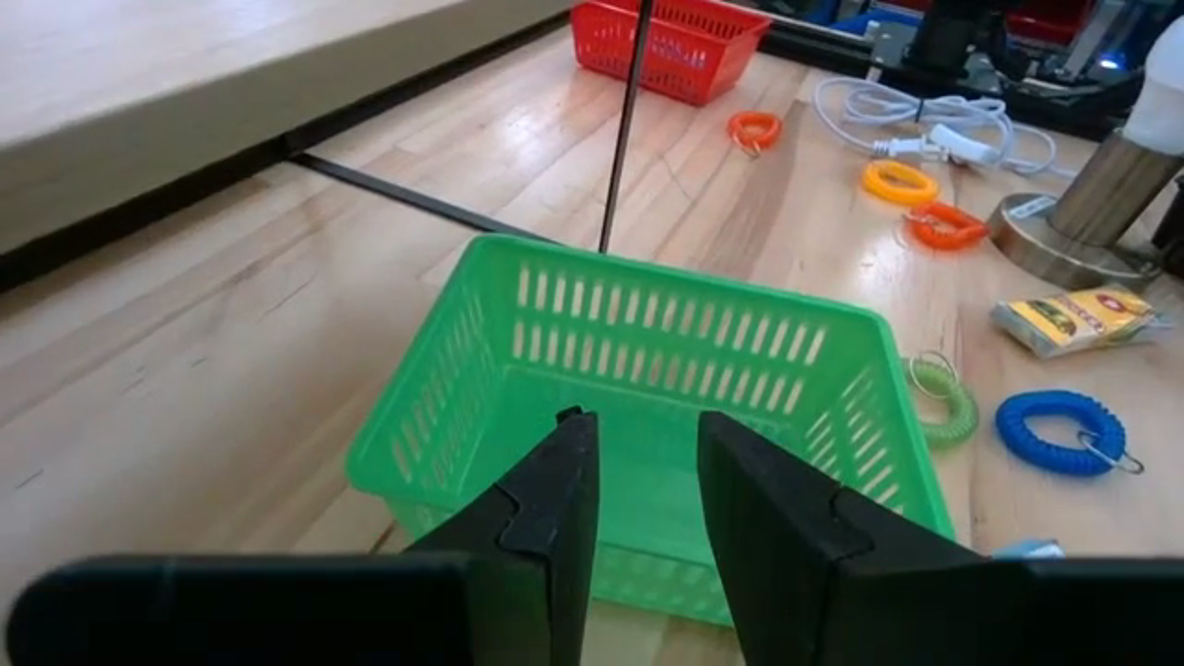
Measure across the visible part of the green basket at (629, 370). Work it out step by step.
Real size ≈ 11.5 cm
Edges: (626, 604), (695, 273)
Apparent size = √((695 − 626)² + (604 − 273)²) = 338 px
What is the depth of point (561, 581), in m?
0.067
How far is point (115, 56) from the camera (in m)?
0.091
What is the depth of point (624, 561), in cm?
16.4
